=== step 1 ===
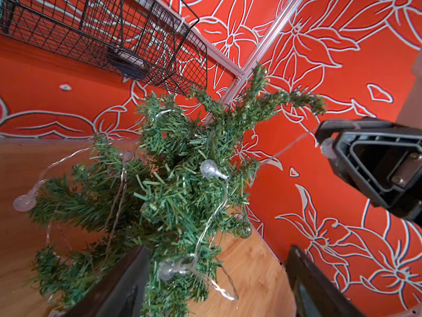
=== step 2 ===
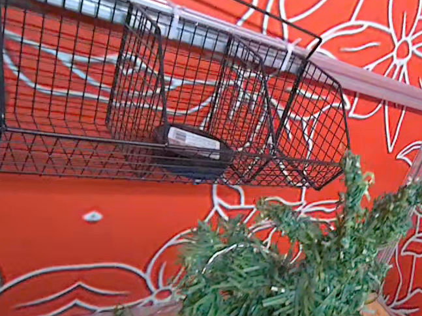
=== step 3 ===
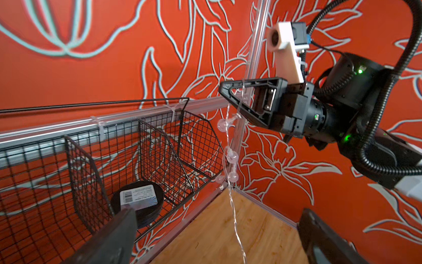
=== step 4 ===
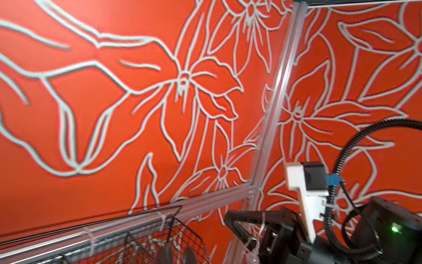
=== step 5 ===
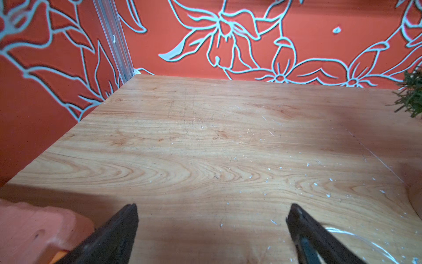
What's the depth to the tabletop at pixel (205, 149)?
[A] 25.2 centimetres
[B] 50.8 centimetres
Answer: A
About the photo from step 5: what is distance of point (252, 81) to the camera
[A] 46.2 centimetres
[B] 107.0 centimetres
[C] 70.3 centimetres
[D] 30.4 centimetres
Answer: A
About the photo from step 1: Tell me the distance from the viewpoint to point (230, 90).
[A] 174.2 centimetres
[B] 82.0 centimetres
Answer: B
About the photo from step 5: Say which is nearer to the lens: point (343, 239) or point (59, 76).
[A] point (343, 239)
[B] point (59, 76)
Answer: A
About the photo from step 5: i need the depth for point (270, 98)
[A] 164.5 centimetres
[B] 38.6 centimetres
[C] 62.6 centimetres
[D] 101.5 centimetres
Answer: B
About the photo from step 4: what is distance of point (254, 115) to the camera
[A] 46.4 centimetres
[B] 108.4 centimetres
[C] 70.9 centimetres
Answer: C
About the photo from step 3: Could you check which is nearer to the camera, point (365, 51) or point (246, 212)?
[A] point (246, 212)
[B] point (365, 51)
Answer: B
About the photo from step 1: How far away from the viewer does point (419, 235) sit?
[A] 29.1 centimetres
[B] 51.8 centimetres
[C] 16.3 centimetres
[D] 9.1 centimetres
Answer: B
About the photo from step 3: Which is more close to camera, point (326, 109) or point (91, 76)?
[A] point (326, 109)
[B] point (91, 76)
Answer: A
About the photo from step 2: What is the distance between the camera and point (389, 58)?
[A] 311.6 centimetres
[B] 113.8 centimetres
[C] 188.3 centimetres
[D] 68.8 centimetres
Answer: D
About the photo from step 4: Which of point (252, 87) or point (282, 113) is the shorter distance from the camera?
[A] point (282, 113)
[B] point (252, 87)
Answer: B
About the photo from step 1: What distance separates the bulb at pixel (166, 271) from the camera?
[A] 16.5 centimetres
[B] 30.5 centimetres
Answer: A
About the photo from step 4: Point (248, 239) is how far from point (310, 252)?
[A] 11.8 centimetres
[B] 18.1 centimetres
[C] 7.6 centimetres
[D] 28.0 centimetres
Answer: C
